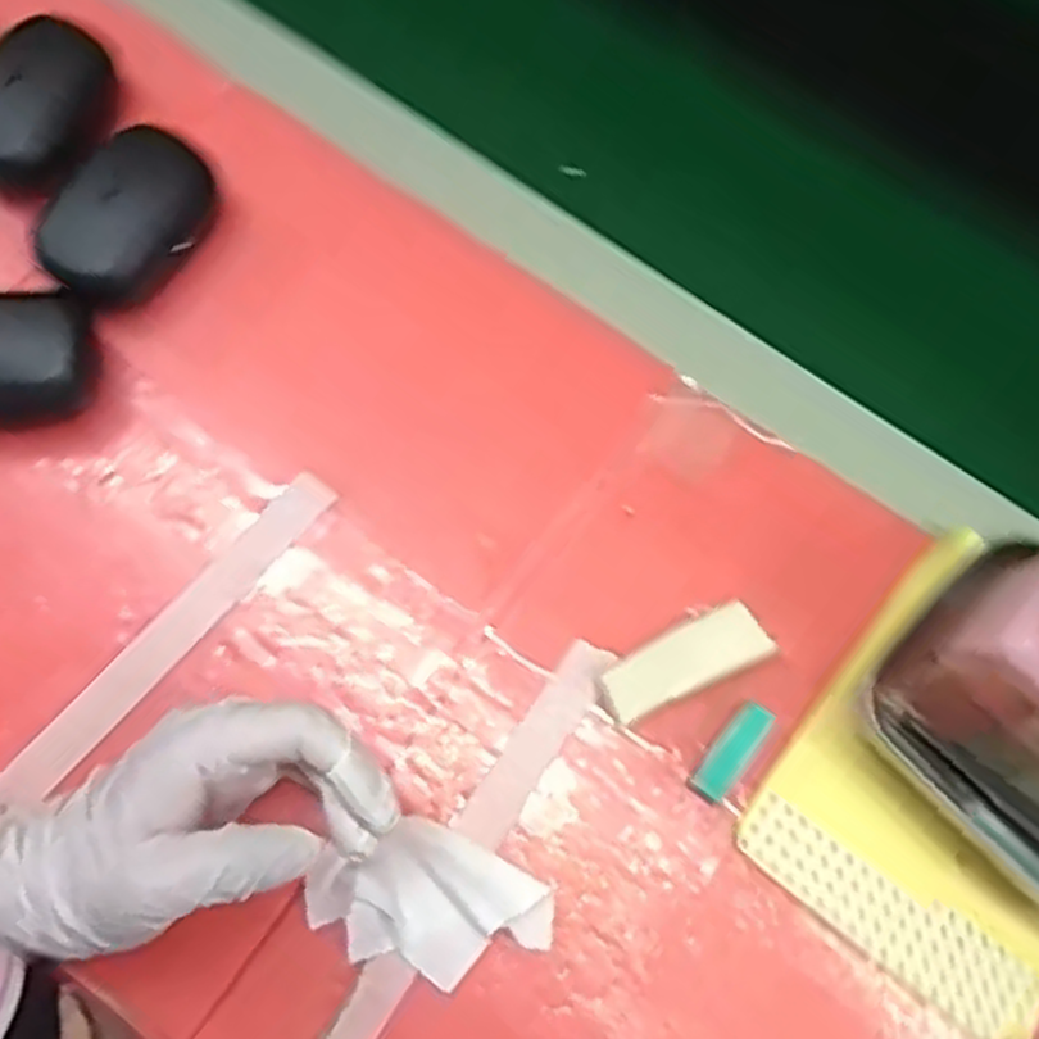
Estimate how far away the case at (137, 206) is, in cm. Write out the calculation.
Opposite edges: (190, 145), (66, 288)
True size ≈ 8.3 cm
Apparent size = √((190 - 66)² + (288 - 145)²) = 189 px
Focal length ≈ 1010 px
Distance = focal length · true size / apparent size = 1010 · 8.3 / 189 = 44.4 cm
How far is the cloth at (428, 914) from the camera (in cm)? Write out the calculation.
Opposite edges: (308, 870), (550, 946)
True size ≈ 9.4 cm
Apparent size = √((550 - 308)² + (946 - 870)²) = 254 px
Distance = focal length · true size / apparent size = 1010 · 9.4 / 254 = 37.4 cm
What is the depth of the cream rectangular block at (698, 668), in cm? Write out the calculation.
Opposite edges: (601, 701), (758, 623)
True size ≈ 7.0 cm
Apparent size = √((758 - 601)² + (701 - 623)²) = 175 px
Distance = focal length · true size / apparent size = 1010 · 7.0 / 175 = 40.4 cm
